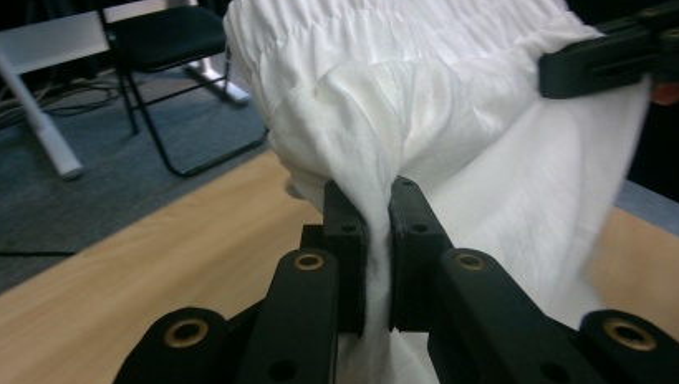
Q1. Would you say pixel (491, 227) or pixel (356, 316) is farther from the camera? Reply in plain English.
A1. Comparing pixel (356, 316) and pixel (491, 227), the more distant object is pixel (491, 227).

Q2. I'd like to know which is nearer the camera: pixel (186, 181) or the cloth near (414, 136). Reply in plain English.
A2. Looking at pixel (186, 181) and the cloth near (414, 136), the camera sits closer to the cloth near (414, 136).

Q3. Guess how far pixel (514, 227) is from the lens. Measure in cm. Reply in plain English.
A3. From the lens, pixel (514, 227) is about 14.3 centimeters away.

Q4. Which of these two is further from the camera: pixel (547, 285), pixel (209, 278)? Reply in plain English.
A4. Of pixel (547, 285) and pixel (209, 278), the one with the larger depth is pixel (209, 278).

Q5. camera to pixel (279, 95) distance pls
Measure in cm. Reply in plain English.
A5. The photo places pixel (279, 95) at a depth of 11.9 centimeters.

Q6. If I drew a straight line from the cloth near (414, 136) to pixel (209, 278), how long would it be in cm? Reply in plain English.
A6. In the real scene, the cloth near (414, 136) and pixel (209, 278) are separated by 29.5 centimeters, point to point.

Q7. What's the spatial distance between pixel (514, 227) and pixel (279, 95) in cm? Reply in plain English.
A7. Straight-line distance, pixel (514, 227) to pixel (279, 95): 10.3 centimeters.

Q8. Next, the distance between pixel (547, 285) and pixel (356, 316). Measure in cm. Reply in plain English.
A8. Measured in 3D, the distance from pixel (547, 285) to pixel (356, 316) is 9.3 centimeters.

